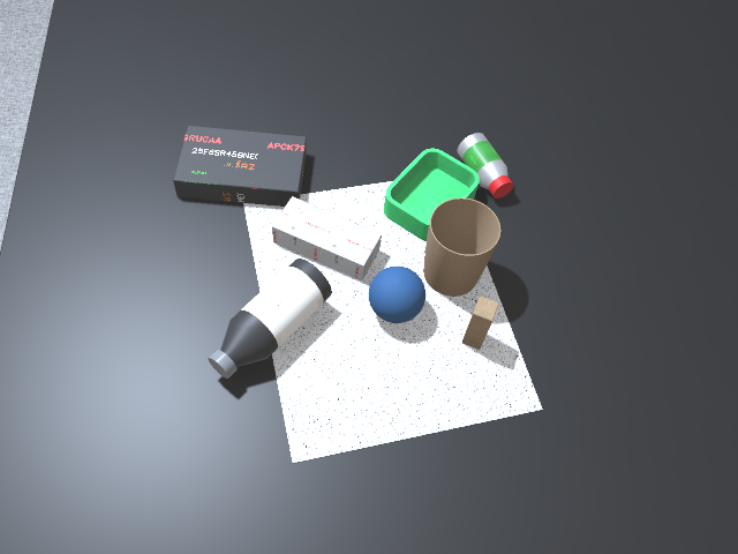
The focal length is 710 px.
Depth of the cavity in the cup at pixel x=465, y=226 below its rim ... 9.0 centimetres
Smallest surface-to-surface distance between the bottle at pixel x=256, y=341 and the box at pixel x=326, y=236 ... 3.3 centimetres
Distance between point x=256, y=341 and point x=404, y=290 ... 17.0 centimetres
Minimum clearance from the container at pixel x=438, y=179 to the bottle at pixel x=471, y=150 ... 0.5 centimetres
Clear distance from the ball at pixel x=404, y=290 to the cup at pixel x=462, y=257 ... 2.0 centimetres
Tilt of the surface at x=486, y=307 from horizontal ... 0°
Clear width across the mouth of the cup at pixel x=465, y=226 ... 7.8 centimetres
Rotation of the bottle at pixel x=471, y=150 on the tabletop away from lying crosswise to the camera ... 65°
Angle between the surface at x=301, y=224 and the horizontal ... 0°
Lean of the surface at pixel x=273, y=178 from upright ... 90°
